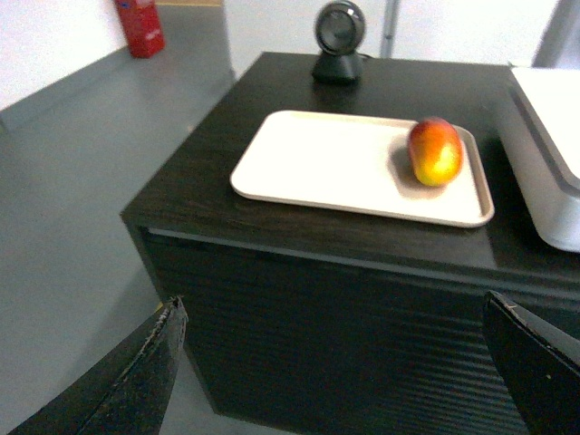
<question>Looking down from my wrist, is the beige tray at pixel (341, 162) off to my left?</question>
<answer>nope</answer>
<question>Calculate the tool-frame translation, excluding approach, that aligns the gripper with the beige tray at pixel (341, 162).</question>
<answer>right: 5.1 centimeters; down: 10.7 centimeters</answer>
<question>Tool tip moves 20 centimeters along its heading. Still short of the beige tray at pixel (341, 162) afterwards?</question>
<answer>yep</answer>
